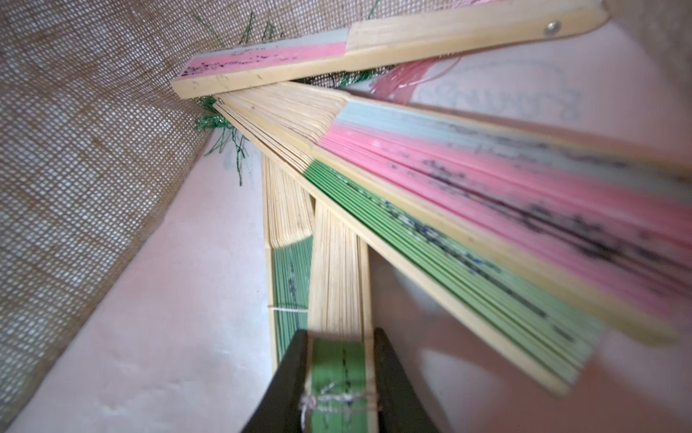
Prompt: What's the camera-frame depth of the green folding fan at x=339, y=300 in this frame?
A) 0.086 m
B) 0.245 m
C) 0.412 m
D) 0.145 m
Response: A

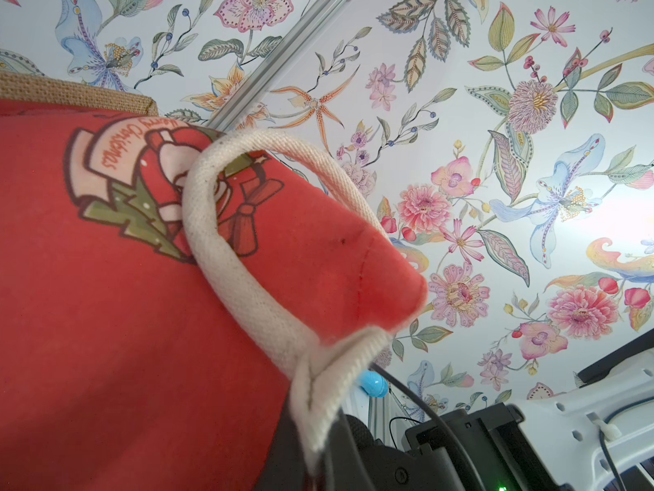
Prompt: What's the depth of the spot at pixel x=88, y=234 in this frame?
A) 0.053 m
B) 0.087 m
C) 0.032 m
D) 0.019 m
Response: B

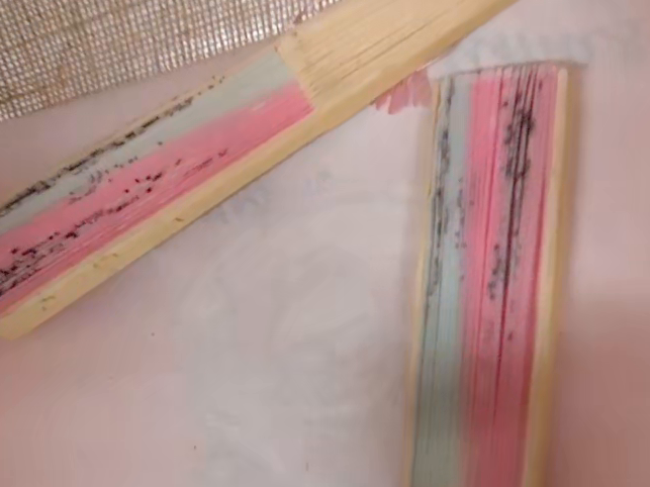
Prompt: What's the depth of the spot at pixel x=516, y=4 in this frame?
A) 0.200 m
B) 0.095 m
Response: A

